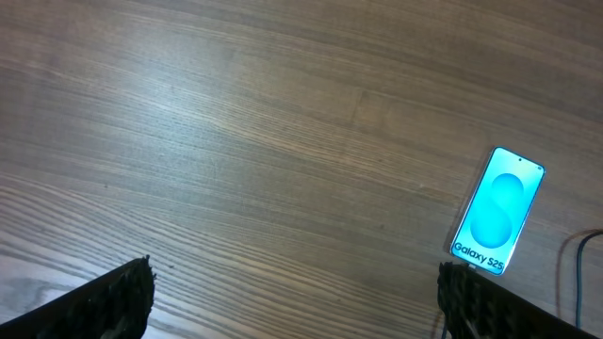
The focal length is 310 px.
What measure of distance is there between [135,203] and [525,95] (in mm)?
504

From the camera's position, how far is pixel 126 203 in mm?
364

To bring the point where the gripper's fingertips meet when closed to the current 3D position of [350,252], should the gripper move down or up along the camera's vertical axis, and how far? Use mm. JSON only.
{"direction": "down", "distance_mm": 66}

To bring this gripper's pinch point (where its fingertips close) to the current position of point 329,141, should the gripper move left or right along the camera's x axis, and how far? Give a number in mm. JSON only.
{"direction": "right", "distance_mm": 34}

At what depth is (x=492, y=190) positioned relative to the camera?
0.373m

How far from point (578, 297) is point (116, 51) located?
646mm

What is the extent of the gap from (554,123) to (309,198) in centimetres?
32.7

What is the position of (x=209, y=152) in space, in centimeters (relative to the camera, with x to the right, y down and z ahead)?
(-11.2, -2.2, 36.9)

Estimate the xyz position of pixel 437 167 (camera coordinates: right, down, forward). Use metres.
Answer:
(0.167, -0.004, 0.377)

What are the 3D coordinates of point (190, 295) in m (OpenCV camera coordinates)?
(-0.133, 0.149, 0.361)

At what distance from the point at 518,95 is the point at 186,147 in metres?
0.422

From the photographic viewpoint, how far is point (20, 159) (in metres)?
0.364

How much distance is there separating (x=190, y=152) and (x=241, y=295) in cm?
18.2

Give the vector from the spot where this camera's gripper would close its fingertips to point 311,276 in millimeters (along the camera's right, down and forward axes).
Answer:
(12, 93, 271)

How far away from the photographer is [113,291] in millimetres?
75

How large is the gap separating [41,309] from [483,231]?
41.6 cm

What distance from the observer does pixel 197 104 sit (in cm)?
37.2

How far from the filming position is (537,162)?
381mm

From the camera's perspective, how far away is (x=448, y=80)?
383 mm

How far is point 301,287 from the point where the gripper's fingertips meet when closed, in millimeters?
290

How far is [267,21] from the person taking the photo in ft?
1.248

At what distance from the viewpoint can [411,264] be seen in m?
0.369
